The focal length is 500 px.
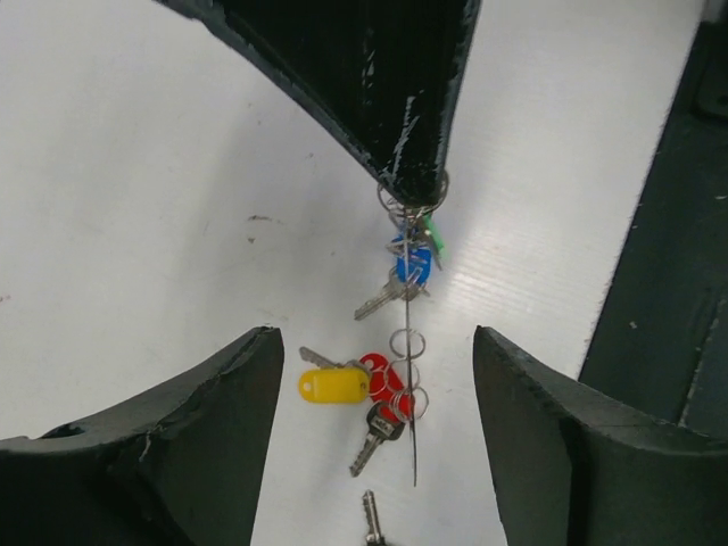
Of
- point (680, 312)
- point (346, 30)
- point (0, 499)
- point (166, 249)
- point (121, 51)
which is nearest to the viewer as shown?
point (0, 499)

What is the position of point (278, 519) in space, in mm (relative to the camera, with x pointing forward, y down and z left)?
(330, 165, 57)

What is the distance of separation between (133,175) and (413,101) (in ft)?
1.056

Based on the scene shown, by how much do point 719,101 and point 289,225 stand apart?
285mm

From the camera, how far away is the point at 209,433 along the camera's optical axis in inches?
3.63

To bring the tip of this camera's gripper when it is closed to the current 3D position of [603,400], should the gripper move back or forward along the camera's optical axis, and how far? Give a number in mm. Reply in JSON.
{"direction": "back", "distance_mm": 62}

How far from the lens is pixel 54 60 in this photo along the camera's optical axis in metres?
0.417

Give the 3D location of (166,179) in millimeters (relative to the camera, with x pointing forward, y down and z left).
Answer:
(380, -71, 150)

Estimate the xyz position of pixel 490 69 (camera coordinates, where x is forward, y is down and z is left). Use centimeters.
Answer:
(33.1, -13.7, -8.6)

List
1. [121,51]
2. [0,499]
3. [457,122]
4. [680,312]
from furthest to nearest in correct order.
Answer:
[121,51] > [457,122] > [680,312] > [0,499]

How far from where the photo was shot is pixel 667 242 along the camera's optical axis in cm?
29.4

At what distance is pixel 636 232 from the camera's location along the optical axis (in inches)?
11.77

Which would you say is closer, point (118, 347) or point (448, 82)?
point (448, 82)

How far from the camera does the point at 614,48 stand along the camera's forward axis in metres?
0.315

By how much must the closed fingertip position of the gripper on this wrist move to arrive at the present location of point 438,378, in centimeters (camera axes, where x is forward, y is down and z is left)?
(16.7, 4.8, -4.4)

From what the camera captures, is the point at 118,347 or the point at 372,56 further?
the point at 118,347

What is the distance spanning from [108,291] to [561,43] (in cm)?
37.1

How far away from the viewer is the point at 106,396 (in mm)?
372

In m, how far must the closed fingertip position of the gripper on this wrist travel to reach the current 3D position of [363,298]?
0.185

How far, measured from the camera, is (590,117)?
313 millimetres

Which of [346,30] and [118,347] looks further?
[118,347]

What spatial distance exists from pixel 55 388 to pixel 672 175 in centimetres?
46.2

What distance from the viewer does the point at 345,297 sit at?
1.105 feet

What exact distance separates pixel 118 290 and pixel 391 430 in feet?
0.758

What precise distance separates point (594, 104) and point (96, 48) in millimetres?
385

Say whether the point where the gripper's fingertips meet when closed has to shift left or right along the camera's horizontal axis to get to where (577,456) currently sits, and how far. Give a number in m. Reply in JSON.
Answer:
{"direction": "right", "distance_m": 0.028}

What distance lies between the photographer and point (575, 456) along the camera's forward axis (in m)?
0.072
